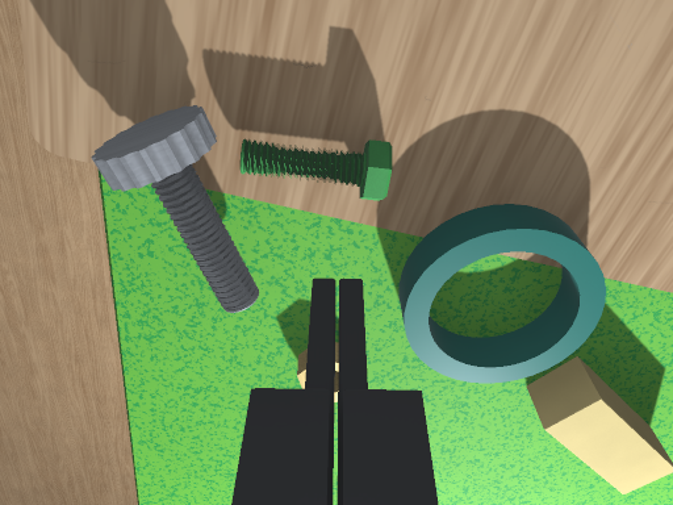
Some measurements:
What's the distance between the bolt seen at [324, 165] and pixel [527, 134] in metres? about 0.09 m
Which one is closer to the lens, the bolt seen at [324, 165] or the block seen at [598, 426], in this image? the bolt
Is pixel [203, 190] more distant from the camera than 0.15 m? yes
Of pixel [527, 134] and pixel [671, 279], which has the smaller depth? pixel [527, 134]
